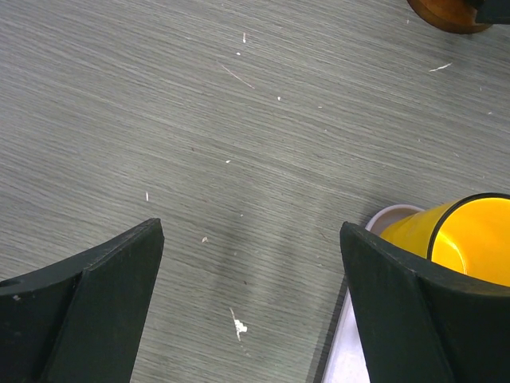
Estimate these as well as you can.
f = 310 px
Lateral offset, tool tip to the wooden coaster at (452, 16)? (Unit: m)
0.187 m to the right.
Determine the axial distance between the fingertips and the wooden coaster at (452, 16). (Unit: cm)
23.3 cm.
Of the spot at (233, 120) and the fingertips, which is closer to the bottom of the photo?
The fingertips.
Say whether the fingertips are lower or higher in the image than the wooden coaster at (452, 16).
Lower.
